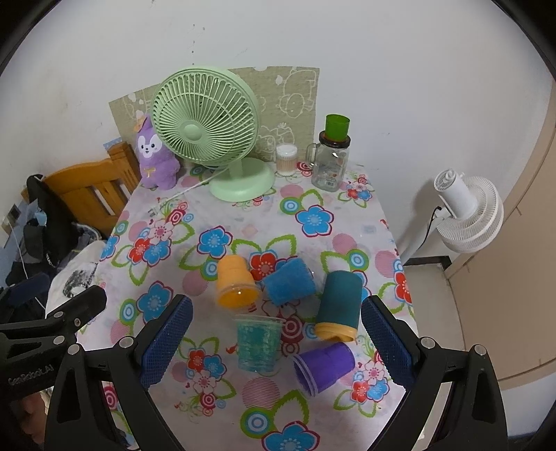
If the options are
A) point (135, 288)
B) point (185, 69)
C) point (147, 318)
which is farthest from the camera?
point (135, 288)

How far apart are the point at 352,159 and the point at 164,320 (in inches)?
26.14

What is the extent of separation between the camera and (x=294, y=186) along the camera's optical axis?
0.540 meters

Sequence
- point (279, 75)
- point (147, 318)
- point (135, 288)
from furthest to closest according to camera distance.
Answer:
point (279, 75)
point (135, 288)
point (147, 318)

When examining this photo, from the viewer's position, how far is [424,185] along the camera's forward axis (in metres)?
0.663

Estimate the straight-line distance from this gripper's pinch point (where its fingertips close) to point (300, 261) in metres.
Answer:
0.207

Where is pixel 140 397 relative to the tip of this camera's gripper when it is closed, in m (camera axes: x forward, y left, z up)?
(-0.089, 0.042, -0.012)

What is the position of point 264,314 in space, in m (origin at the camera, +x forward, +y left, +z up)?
(0.346, 0.019, -0.132)

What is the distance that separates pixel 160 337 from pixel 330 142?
1.514ft

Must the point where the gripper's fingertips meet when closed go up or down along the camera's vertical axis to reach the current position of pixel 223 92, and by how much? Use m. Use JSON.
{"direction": "up", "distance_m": 0.260}

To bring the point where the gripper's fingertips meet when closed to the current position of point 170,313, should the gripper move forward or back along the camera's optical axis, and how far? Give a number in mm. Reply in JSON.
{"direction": "back", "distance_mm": 41}

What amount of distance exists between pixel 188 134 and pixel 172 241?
0.241 metres

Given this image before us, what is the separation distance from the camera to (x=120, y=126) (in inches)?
18.36

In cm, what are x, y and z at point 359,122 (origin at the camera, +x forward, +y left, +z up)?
(50.4, -23.3, 32.3)

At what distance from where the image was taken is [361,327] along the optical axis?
1.064ft

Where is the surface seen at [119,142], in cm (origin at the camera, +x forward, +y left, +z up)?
(50.1, 50.6, 30.7)

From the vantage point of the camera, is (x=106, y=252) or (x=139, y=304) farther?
(x=106, y=252)

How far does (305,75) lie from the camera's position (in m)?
0.407

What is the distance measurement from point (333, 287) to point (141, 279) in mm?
385

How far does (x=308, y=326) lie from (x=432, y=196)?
774 mm

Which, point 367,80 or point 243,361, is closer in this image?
point 243,361

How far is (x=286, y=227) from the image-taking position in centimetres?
45.9

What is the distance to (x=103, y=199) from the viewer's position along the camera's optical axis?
27.28 inches

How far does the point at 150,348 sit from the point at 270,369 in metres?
0.244

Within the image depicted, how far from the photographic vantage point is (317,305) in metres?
0.353

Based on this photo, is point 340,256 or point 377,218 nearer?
point 340,256

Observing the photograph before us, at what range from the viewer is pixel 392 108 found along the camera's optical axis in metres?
0.452
